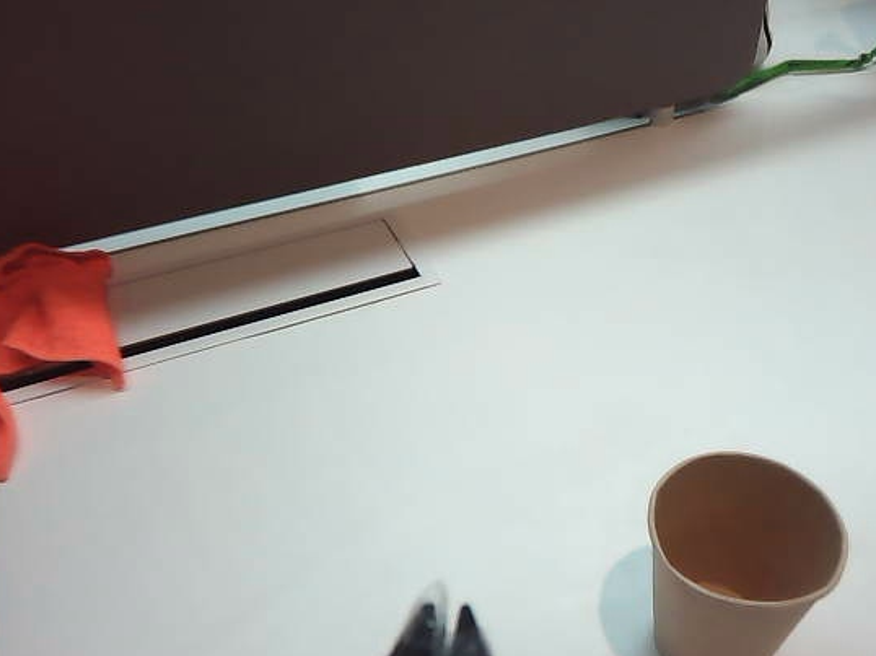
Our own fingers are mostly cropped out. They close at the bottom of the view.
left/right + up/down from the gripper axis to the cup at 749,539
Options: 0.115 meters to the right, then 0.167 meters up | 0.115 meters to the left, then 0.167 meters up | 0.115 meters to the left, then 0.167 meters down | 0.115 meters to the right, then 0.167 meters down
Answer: 0.115 meters to the right, then 0.167 meters down
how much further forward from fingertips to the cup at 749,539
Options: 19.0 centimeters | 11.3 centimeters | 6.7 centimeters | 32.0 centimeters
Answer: 19.0 centimeters
